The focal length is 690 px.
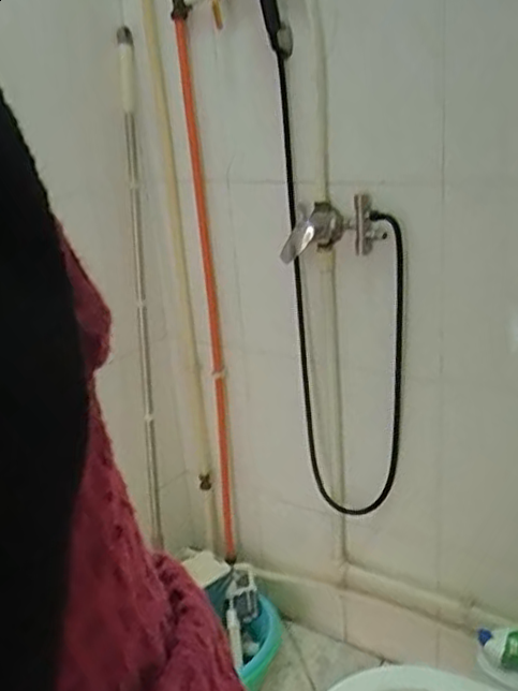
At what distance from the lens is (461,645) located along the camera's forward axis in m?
1.459

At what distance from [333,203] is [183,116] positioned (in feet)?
1.293

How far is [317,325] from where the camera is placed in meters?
1.445

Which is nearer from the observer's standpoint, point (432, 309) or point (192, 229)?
point (432, 309)

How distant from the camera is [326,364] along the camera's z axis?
1461mm

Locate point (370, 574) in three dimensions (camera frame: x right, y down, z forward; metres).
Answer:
(0.254, 0.521, 1.563)

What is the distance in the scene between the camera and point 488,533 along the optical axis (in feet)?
4.645

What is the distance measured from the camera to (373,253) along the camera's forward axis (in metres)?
1.295

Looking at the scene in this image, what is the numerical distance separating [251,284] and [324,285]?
6.66 inches

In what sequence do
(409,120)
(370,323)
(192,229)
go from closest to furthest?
1. (409,120)
2. (370,323)
3. (192,229)

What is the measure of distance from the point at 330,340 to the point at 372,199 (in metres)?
0.306

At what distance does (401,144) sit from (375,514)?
2.624 ft

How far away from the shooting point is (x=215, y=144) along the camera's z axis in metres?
1.438

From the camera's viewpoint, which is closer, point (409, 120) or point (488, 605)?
point (409, 120)

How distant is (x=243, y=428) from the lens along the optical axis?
163.1cm

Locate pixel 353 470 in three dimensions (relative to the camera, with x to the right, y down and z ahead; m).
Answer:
(0.202, 0.267, 1.470)

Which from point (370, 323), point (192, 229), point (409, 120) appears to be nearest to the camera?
point (409, 120)

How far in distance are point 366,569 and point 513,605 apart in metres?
0.326

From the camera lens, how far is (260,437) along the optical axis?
5.280 feet

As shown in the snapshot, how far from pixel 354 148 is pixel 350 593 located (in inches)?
38.87

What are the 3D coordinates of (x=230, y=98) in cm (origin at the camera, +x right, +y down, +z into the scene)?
(-5.7, -49.0, 137.4)

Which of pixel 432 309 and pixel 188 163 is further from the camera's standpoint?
pixel 188 163

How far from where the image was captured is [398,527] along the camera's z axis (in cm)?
151.5
